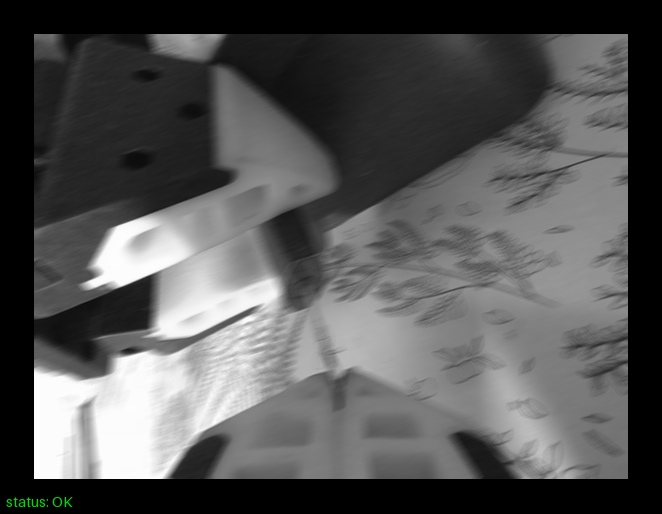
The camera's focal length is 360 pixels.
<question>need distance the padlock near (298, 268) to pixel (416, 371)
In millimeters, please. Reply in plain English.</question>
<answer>The distance from the padlock near (298, 268) to pixel (416, 371) is 52 mm.</answer>
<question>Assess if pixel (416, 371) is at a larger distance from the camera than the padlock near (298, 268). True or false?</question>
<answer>true</answer>
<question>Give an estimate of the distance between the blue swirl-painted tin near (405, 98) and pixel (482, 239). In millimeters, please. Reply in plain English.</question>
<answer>The 3D distance between the blue swirl-painted tin near (405, 98) and pixel (482, 239) comes to 47 mm.</answer>
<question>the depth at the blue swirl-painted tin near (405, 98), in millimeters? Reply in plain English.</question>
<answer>The blue swirl-painted tin near (405, 98) is at a depth of 96 mm.</answer>
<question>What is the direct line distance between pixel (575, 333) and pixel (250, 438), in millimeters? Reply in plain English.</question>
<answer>The distance from pixel (575, 333) to pixel (250, 438) is 74 mm.</answer>
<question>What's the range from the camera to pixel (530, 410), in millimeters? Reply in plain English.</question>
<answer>From the viewpoint of this photo, pixel (530, 410) is 84 mm away.</answer>
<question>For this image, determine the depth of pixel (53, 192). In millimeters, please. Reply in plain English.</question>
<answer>By my estimate, pixel (53, 192) is 64 mm from the camera.</answer>
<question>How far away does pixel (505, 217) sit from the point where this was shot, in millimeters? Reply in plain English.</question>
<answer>Pixel (505, 217) sits 106 mm from the camera.</answer>
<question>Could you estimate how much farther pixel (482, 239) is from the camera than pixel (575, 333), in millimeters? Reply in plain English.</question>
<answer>Relative to the camera, pixel (482, 239) is deeper than pixel (575, 333) by 27 mm.</answer>
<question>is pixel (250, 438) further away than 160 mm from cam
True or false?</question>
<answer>false</answer>
